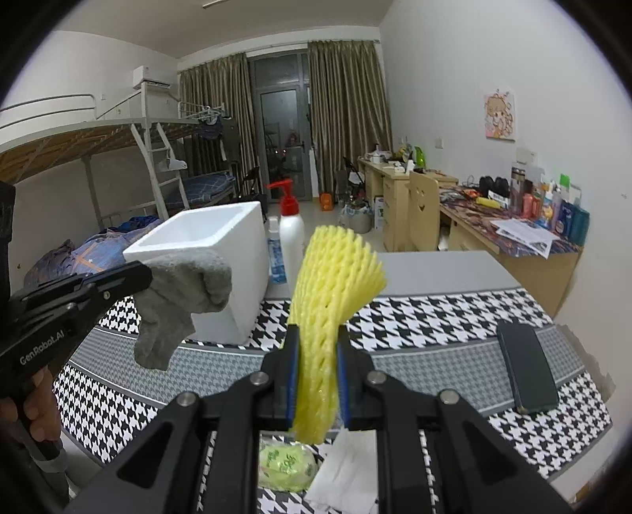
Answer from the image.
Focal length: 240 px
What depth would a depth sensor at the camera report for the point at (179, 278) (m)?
Around 0.16 m.
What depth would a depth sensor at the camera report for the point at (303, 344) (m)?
Around 0.11 m.
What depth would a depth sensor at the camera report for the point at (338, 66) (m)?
Around 2.70 m.
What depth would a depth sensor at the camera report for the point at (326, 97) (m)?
Around 2.99 m.
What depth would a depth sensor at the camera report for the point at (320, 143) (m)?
Around 3.34 m.
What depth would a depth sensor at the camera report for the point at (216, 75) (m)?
Around 2.72 m.
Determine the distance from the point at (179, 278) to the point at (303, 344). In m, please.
Around 0.11 m.
